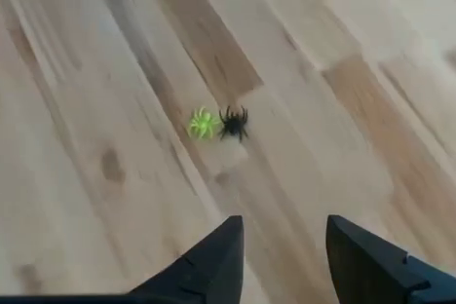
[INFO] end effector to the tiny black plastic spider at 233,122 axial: 6.9 inches
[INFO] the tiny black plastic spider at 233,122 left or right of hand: left
